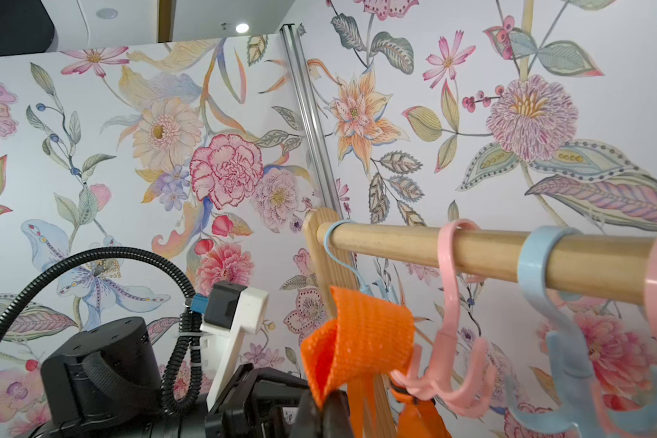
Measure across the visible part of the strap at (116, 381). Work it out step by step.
Real size ≈ 6.7 cm
Edges: (82, 361), (159, 408)
Size in the image = √((159 - 82)² + (408 - 361)²) = 90 px
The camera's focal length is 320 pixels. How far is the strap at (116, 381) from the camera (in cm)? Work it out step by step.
Depth = focal length × real size / size in the image = 320 × 6.7 / 90 = 23.8 cm
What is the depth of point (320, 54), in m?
0.684
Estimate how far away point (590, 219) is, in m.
0.360
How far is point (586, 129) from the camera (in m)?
0.338
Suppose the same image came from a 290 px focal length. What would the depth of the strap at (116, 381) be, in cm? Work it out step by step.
Depth = focal length × real size / size in the image = 290 × 6.7 / 90 = 21.6 cm
